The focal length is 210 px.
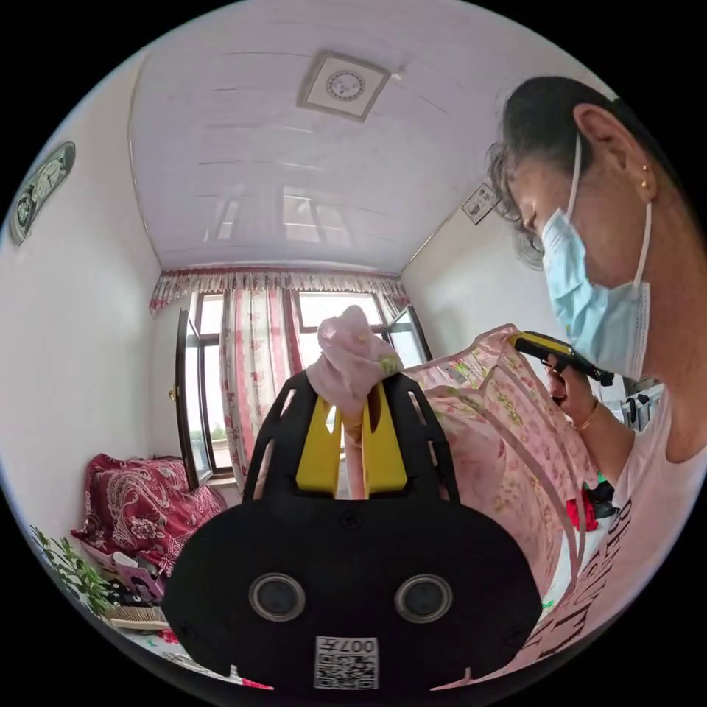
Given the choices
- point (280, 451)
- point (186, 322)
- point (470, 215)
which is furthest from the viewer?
point (470, 215)

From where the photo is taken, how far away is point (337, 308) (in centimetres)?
266.5

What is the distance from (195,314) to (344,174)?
205.6 centimetres

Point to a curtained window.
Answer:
(257, 368)

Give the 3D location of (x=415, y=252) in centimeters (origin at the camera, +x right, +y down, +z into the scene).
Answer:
(85.7, -150.2, 263.8)

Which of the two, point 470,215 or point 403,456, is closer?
point 403,456

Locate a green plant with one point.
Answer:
(71, 571)

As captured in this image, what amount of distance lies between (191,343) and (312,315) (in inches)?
55.94

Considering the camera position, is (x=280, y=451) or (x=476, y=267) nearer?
(x=280, y=451)

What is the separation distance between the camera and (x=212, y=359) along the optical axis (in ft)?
6.067

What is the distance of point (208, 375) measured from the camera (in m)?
1.786

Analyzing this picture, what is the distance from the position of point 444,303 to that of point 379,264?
3.530ft

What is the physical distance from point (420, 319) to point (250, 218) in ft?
7.739

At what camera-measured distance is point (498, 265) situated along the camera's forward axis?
1624mm

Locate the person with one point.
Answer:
(632, 501)

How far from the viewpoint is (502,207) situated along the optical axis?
1.419 meters

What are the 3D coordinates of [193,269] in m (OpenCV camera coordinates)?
(-1.826, -1.008, 1.785)

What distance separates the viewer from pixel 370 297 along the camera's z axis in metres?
2.932

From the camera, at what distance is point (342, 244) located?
2.218 meters

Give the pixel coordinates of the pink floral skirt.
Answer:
(508,441)

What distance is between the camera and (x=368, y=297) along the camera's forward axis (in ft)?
9.590
